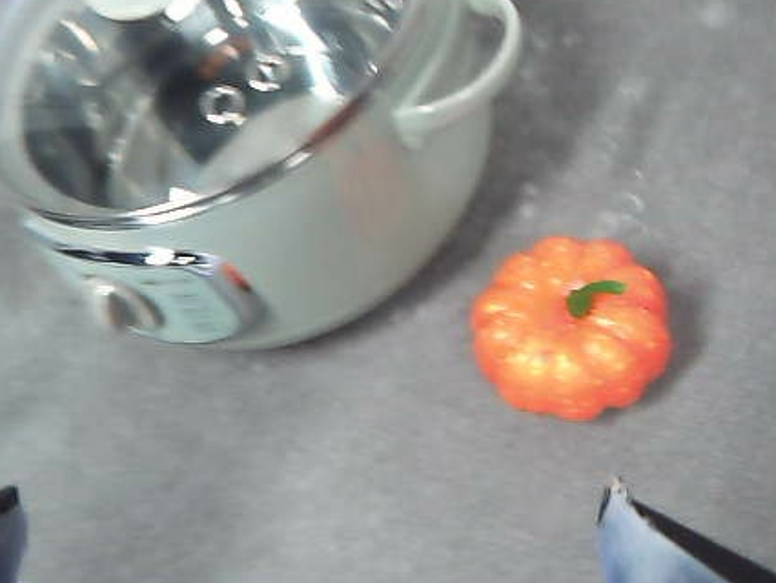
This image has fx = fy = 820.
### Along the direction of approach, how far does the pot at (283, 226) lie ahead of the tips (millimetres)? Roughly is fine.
219 mm

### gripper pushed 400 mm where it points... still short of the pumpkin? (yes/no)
no

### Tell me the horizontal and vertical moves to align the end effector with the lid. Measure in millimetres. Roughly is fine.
left: 66 mm and up: 61 mm

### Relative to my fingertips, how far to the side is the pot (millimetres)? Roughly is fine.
left: 12 mm

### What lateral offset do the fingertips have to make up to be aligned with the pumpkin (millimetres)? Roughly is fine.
right: 106 mm

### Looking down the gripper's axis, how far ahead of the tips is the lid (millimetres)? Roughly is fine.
399 mm

